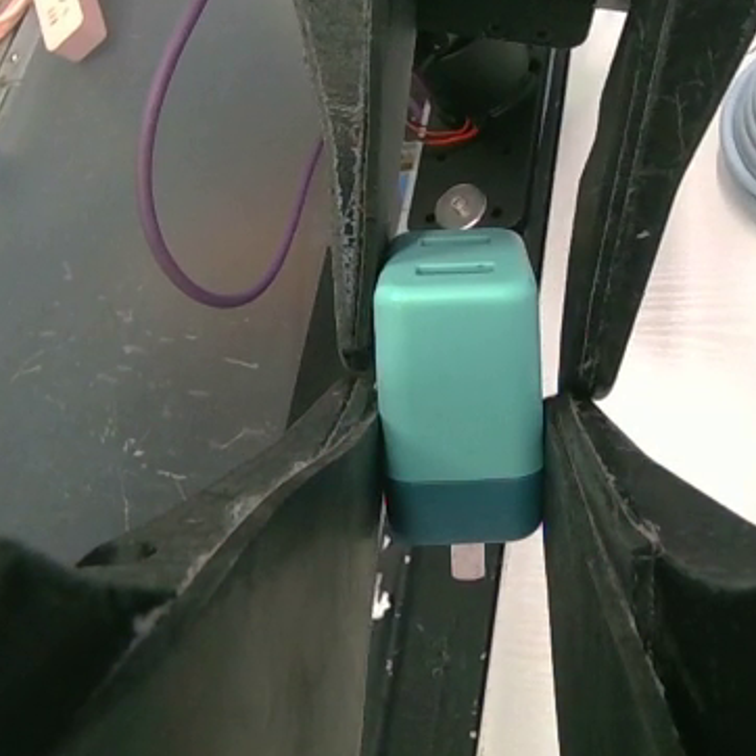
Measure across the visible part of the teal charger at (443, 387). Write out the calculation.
True size ≈ 2.5 cm
Endpoints: (379, 390), (539, 383)
Size in pixels = sqrt((539 - 379)^2 + (390 - 383)^2) = 160 px
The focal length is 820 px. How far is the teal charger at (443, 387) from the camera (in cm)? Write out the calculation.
Depth = focal length * true size / size in pixels = 820 * 2.5 / 160 = 12.8 cm
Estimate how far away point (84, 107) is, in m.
0.65
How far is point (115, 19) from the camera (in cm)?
69.3
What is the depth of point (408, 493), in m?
0.13
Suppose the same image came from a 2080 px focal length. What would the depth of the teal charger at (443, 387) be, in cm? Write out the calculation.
Depth = focal length * true size / size in pixels = 2080 * 2.5 / 160 = 32.5 cm
